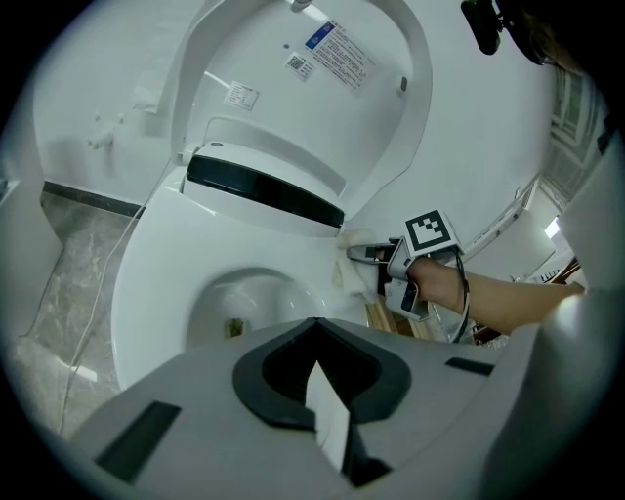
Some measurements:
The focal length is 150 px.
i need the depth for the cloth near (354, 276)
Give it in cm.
Its depth is about 27.5 cm.
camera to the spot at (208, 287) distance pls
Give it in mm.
Approximately 163 mm.
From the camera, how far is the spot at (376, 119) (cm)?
Its depth is about 23.9 cm.
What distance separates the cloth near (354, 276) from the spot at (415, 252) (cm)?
That's roughly 12.5 cm.
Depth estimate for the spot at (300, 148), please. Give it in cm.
Roughly 24.8 cm from the viewpoint.
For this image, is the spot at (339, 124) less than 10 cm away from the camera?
no
